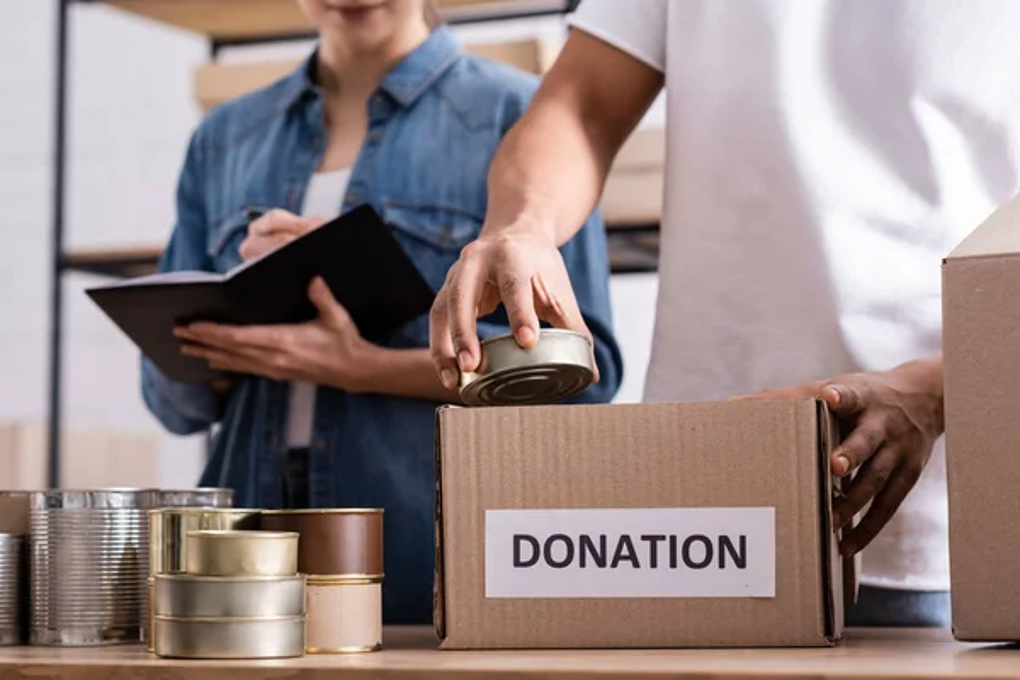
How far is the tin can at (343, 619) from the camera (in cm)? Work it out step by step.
Edges: (305, 614), (381, 614)
True size ≈ 4.6 cm
Size in pixels = 381 - 305 = 76 px
Focal length ≈ 2270 px
Distance from the camera = focal length · true size / size in pixels = 2270 · 4.6 / 76 = 137.4 cm
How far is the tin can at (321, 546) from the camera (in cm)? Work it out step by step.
Edges: (259, 529), (383, 529)
True size ≈ 7.5 cm
Size in pixels = 383 - 259 = 124 px
Distance from the camera = focal length · true size / size in pixels = 2270 · 7.5 / 124 = 137.3 cm
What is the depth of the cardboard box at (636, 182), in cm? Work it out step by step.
Edges: (639, 128), (636, 224)
True size ≈ 13.8 cm
Size in pixels = √((639 - 636)² + (224 - 128)²) = 96 px
Distance from the camera = focal length · true size / size in pixels = 2270 · 13.8 / 96 = 326.3 cm
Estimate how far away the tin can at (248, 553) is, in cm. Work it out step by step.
Edges: (185, 553), (298, 553)
True size ≈ 6.6 cm
Size in pixels = 298 - 185 = 113 px
Distance from the camera = focal length · true size / size in pixels = 2270 · 6.6 / 113 = 132.6 cm
